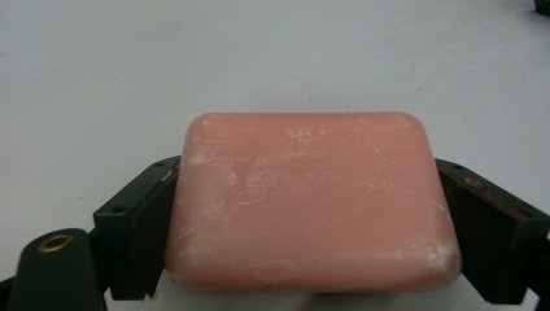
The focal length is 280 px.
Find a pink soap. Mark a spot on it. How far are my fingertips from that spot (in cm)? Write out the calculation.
Where the fingertips would meet: pixel (299, 174), depth: about 11.4 cm
Pink soap: pixel (310, 211), depth: about 6.5 cm
Forward = object depth - fingertip depth = 6.5 - 11.4 = -4.9 cm
Right of the fingertips: about -0.1 cm
Down from the fingertips: about 0.5 cm
Total distance = sqrt(forward^2 + right^2 + down^2) = sqrt((-4.9)^2 + (-0.1)^2 + 0.5^2) = 4.9 cm
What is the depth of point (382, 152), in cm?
7.2
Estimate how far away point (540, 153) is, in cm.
11.6
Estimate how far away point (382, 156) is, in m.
0.071
